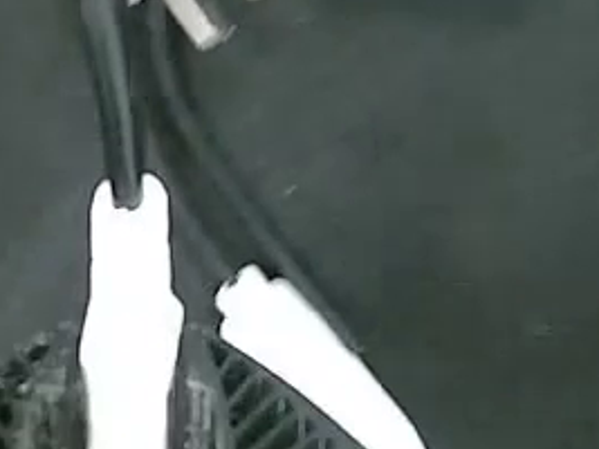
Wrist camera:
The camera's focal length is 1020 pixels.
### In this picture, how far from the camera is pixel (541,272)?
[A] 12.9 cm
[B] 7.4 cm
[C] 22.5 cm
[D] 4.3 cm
C

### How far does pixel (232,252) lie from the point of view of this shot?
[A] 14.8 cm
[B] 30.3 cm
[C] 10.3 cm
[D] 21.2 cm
D

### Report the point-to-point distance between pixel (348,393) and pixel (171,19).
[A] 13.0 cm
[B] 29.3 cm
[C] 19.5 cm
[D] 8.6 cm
D

